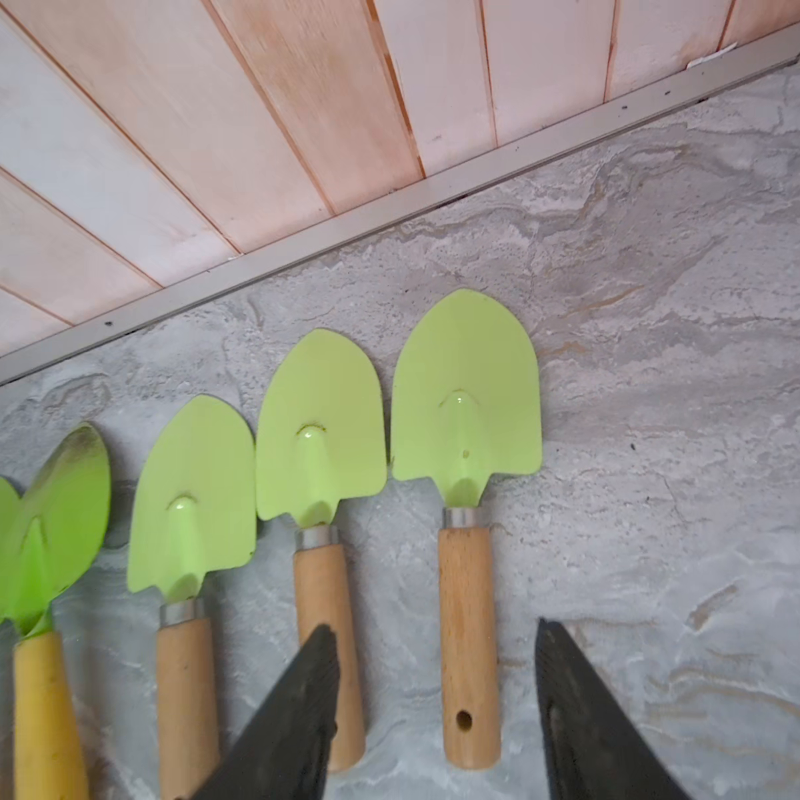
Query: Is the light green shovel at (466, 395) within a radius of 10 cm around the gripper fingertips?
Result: No.
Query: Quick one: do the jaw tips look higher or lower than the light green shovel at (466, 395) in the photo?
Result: Lower.
